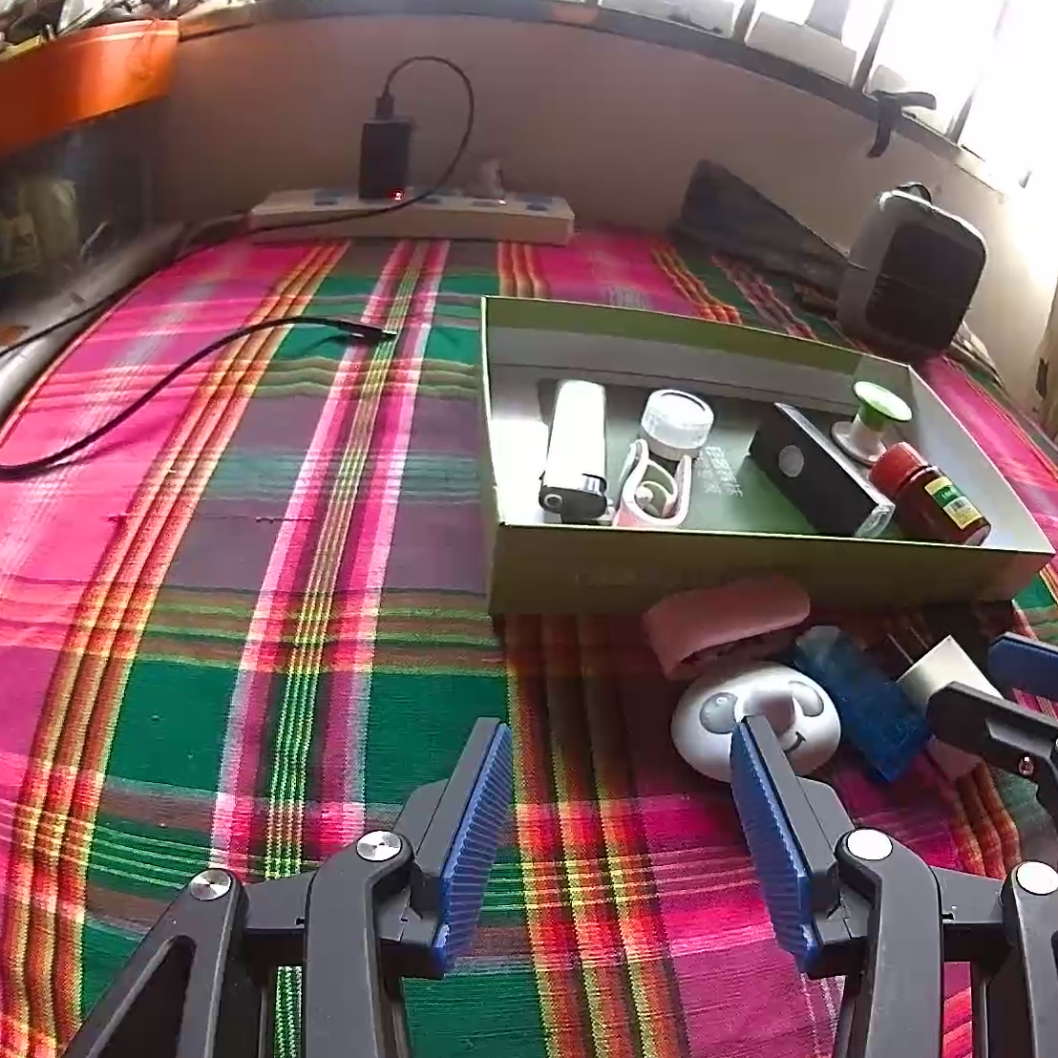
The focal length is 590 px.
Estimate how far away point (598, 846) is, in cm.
13.1
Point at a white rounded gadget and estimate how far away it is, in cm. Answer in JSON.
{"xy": [801, 713], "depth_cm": 14.4}
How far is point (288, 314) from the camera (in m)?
0.260
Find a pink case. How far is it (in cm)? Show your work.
Location: (749, 618)
Edges: (718, 587), (739, 658)
Span in pixels = sqrt((739 - 718)^2 + (658 - 587)^2) = 74 px
Real span ≈ 2.1 cm
Distance = focal length * real span / span in pixels = 590 * 2.1 / 74 = 16.7 cm
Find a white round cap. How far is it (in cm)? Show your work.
Location: (679, 420)
Edges: (642, 411), (707, 437)
Span in pixels = sqrt((707 - 642)^2 + (437 - 411)^2) = 70 px
Real span ≈ 2.8 cm
Distance = focal length * real span / span in pixels = 590 * 2.8 / 70 = 23.6 cm
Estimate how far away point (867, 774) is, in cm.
15.9
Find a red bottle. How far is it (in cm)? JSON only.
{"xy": [934, 511], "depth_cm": 22.2}
